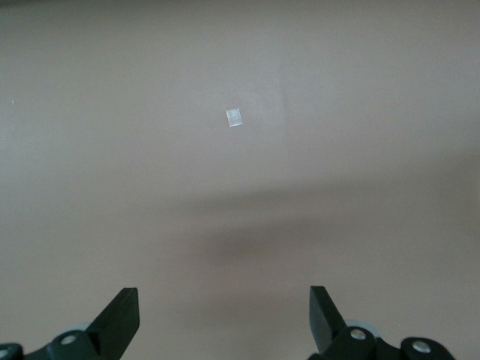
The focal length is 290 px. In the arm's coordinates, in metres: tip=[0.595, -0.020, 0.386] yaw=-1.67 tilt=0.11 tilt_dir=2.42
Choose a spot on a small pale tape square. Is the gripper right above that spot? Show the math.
Small pale tape square: pixel (235, 118)
Where the gripper would land: (249, 180)
Gap right in the image ≈ -0.025 m
Gap up in the image ≈ 0.114 m
Image right, in the arm's axes = (cos(yaw), sin(yaw)) = (cos(-1.67), sin(-1.67)) = (-0.099, -0.995)
Image up, in the arm's axes = (-sin(yaw), cos(yaw)) = (0.995, -0.099)
Move = gap right · image right + gap up · image up = -0.025 · (-0.099, -0.995) + 0.114 · (0.995, -0.099) = (0.116, 0.014) m
New position = tip + move = (0.595, -0.020) + (0.116, 0.014) = (0.711, -0.006) m
Length of the move = √(0.116² + 0.014²) = 0.117 m
Lined up (within 0.02 m)? 0.117 ≥ 0.02, so no
